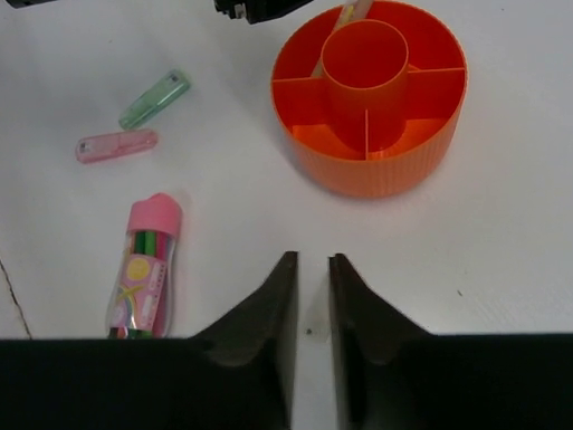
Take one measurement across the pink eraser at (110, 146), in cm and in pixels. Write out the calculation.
Actual span ≈ 8.7 cm
Edges: (75, 152), (157, 139)
Apparent span = √((157 - 75)² + (152 - 139)²) = 83 px
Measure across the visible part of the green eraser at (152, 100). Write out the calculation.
Actual span ≈ 8.4 cm
Edges: (121, 125), (184, 76)
Apparent span = √((184 - 121)² + (125 - 76)²) = 80 px
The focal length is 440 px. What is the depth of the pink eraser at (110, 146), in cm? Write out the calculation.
Depth = focal length · actual span / apparent span = 440 · 8.7 / 83 = 46.1 cm
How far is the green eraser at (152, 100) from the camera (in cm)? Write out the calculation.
Depth = focal length · actual span / apparent span = 440 · 8.4 / 80 = 46.2 cm
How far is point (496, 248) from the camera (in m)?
0.362
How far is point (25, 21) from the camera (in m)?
0.549
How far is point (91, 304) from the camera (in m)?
0.395
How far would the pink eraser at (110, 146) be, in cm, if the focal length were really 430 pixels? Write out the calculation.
Depth = focal length · actual span / apparent span = 430 · 8.7 / 83 = 45.1 cm
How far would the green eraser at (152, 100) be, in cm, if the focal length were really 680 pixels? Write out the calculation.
Depth = focal length · actual span / apparent span = 680 · 8.4 / 80 = 71.4 cm
